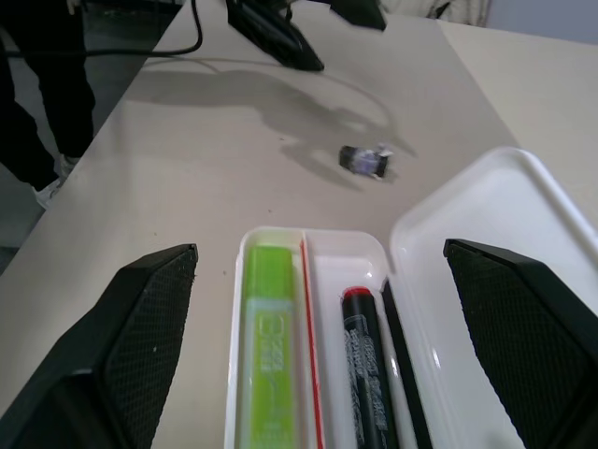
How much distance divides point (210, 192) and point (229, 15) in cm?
12.6

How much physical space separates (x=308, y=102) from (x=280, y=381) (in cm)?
27.3

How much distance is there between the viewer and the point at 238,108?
0.34 m

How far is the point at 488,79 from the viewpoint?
473 mm

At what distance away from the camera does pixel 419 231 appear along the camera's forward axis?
214 mm

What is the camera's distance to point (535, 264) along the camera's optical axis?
2.97 inches

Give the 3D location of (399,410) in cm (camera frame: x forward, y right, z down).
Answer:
(18.0, 5.1, 9.1)

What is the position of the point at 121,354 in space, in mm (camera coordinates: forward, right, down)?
(59, -28, 21)

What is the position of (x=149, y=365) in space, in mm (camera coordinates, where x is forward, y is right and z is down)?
(68, -27, 26)

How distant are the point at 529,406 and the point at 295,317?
0.439 ft

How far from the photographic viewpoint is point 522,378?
0.07 meters

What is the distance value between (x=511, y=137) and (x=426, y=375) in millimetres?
310

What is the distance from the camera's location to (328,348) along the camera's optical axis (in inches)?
7.86

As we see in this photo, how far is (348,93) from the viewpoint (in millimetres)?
385

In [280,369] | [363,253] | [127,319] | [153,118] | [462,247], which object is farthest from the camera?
[153,118]

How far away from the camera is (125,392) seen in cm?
6.0

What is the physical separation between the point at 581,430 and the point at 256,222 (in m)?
0.21

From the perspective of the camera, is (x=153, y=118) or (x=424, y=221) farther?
(x=153, y=118)

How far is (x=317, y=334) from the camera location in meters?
0.20

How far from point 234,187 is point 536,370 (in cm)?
23.3

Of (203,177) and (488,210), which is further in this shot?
(203,177)

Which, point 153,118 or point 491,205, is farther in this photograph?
point 153,118

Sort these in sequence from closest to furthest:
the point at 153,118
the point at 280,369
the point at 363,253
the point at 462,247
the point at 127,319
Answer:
the point at 127,319 < the point at 462,247 < the point at 280,369 < the point at 363,253 < the point at 153,118
